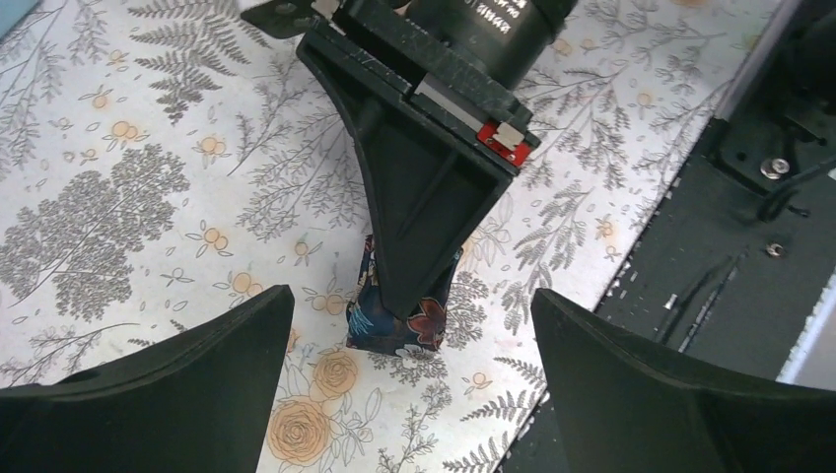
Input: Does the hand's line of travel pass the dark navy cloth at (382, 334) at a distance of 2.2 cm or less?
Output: No.
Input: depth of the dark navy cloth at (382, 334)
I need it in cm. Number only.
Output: 19.4
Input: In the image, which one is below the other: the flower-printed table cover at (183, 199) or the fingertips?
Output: The fingertips.
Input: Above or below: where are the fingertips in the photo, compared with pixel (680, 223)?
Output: Below.
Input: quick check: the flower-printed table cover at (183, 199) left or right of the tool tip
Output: left
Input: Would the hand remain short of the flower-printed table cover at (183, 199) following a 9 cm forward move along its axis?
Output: Yes.
